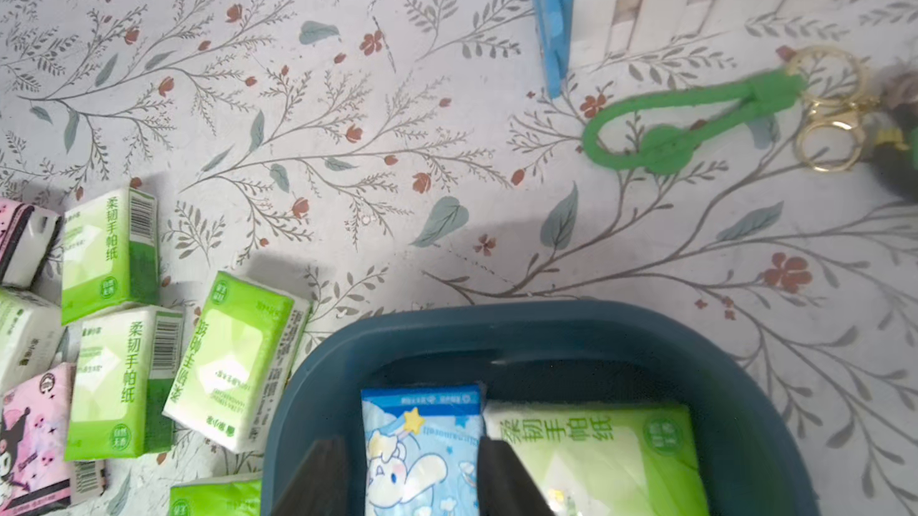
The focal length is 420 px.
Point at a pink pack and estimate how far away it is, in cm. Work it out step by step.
Pixel: (46, 483)
Endpoints: (16, 386), (53, 510)
Apparent size = sqrt((53 - 16)**2 + (510 - 386)**2) = 129 px
Real size ~ 7.4 cm
Depth = focal length * real size / apparent size = 420 * 7.4 / 129 = 24.1 cm
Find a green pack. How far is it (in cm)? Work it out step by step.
Pixel: (108, 262)
Endpoints: (107, 194), (110, 310)
Apparent size = sqrt((110 - 107)**2 + (310 - 194)**2) = 116 px
Real size ~ 7.1 cm
Depth = focal length * real size / apparent size = 420 * 7.1 / 116 = 25.7 cm
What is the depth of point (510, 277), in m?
0.206
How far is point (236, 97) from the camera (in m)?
0.297
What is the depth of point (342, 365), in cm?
16.7
